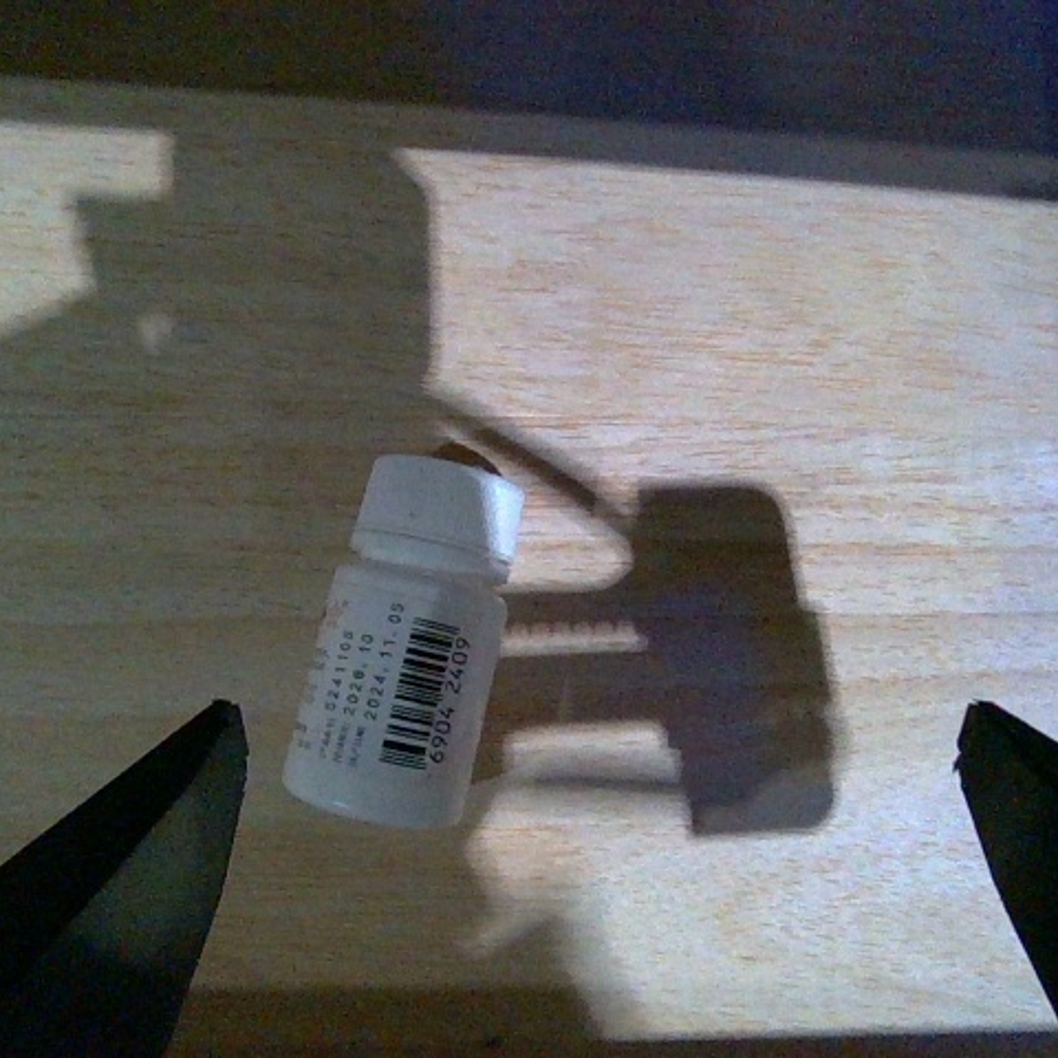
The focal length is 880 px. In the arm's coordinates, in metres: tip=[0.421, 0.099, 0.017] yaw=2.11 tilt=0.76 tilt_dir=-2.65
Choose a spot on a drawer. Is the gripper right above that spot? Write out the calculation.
Drawer: at (814, 331)
Spot straight below the gripper: (552, 742)
Error right in the image ≈ 0.049 m
Error up in the image ≈ 0.076 m
Image right, in the arm's axes = (cos(yaw), sin(yaw)) = (cos(2.11), sin(2.11)) = (-0.513, 0.858)
Image up, in the arm's axes = (-sin(yaw), cos(yaw)) = (-0.858, -0.513)
Move = error right × image right + error up × image up = 0.049 × (-0.513, 0.858) + 0.076 × (-0.858, -0.513) = (-0.090, 0.003) m
Goal = tip + move = (0.421, 0.099) + (-0.090, 0.003) = (0.331, 0.102) m
Length of the move = √((-0.090)² + 0.003²) = 0.090 m
Lined up (within 0.02 m)? 0.090 ≥ 0.02, so no
